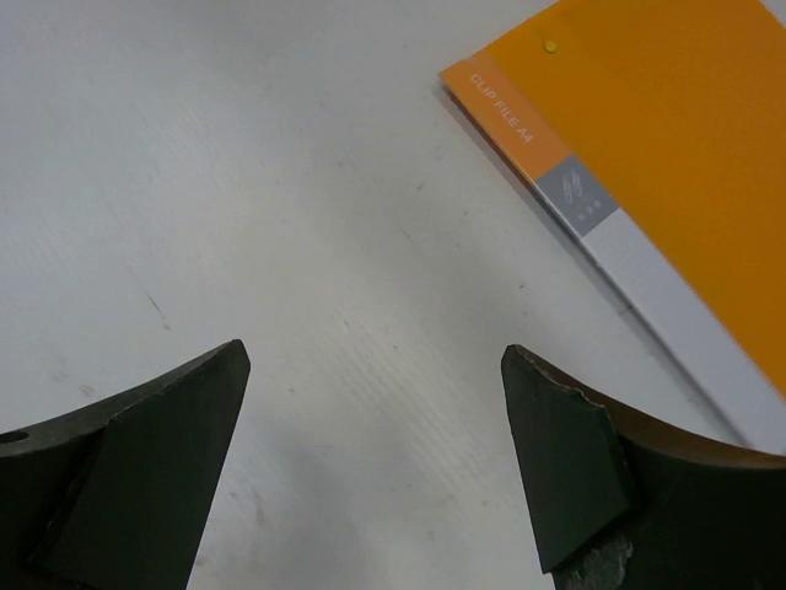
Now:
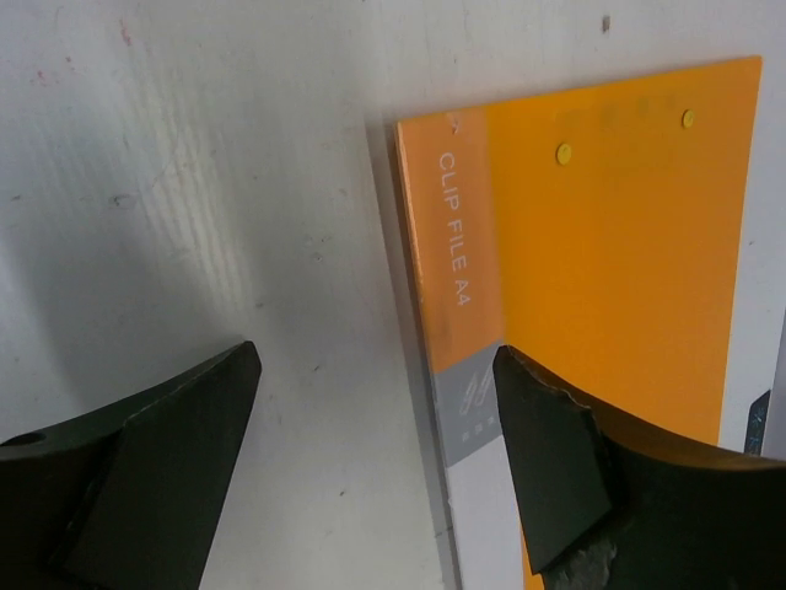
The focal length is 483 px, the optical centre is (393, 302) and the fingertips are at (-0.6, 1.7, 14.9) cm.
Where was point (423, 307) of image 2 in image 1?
[505, 154]
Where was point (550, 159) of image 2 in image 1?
[542, 52]
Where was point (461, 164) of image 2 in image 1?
[485, 76]
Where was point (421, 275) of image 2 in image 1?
[493, 135]
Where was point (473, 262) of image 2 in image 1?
[522, 117]
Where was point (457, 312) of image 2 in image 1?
[528, 147]
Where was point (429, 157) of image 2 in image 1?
[465, 81]
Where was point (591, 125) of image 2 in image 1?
[558, 25]
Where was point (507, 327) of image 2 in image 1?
[572, 144]
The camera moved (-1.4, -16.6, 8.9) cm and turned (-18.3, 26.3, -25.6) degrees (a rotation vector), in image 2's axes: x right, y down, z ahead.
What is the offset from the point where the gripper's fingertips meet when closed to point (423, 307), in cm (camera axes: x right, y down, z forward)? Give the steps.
Match in image 1: (505, 154)
Lens distortion: small
Without the rotation = (505, 154) rotated by (18.3, -26.3, 25.6) degrees = (383, -5)
Disparity in y = -5 - 307 = -312 px
Pixels from centre = -5 - 302 = -307 px
Depth = (focal length · move down - pixels from centre · move ahead) / disparity = (483 · (-16.6) - (-307) · 8.9) / (-312) = (-8017.8 - (-2732.3)) / (-312) = -5285.5 / (-312) = 16.9 cm
Right of the camera = (x - centre x) · depth / focal length = (423 - 393) · 16.9 / 483 = 1.0 cm
Down from the camera = (y - centre y) · depth / focal length = (307 - 302) · 16.9 / 483 = 0.2 cm
Offset = (right, down, depth) - fingertips = (1.0, 0.2, 16.9) - (-0.6, 1.7, 14.9) = (1.6, -1.5, 2.0) cm
Between the fingers? no
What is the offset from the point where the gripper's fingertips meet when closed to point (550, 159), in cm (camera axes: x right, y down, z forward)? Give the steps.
Match in image 1: (542, 52)
Lens distortion: small
Without the rotation = (542, 52) rotated by (18.3, -26.3, 25.6) degrees = (470, -89)
Disparity in y = -89 - 159 = -248 px
Pixels from centre = -89 - 302 = -391 px
Depth = (focal length · move down - pixels from centre · move ahead) / disparity = (483 · (-16.6) - (-391) · 8.9) / (-248) = (-8017.8 - (-3479.9)) / (-248) = -4537.9 / (-248) = 18.3 cm
Right of the camera = (x - centre x) · depth / focal length = (550 - 393) · 18.3 / 483 = 5.9 cm
Down from the camera = (y - centre y) · depth / focal length = (159 - 302) · 18.3 / 483 = -5.4 cm
Offset = (right, down, depth) - fingertips = (5.9, -5.4, 18.3) - (-0.6, 1.7, 14.9) = (6.5, -7.1, 3.4) cm
Between the fingers? no
